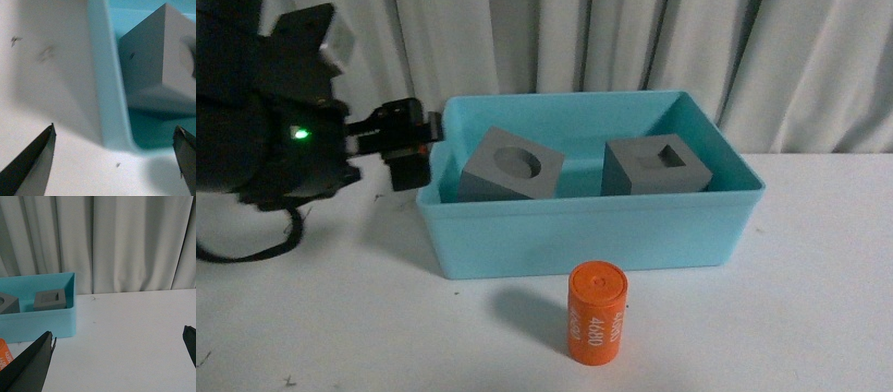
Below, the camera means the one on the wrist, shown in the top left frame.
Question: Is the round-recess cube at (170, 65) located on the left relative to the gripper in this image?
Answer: No.

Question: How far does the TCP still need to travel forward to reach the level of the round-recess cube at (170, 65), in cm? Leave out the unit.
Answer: 8.9

